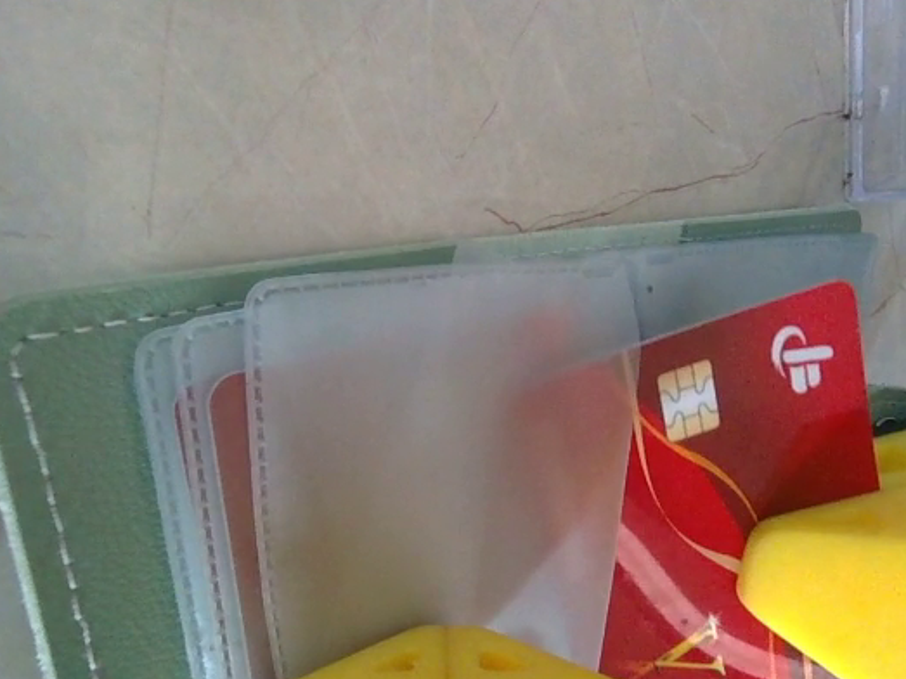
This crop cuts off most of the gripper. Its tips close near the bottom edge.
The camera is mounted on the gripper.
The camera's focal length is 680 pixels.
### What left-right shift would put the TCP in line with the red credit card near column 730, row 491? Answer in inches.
right: 1.7 in

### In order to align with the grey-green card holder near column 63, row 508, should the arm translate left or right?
left

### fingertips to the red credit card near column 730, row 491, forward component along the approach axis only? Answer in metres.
0.020 m

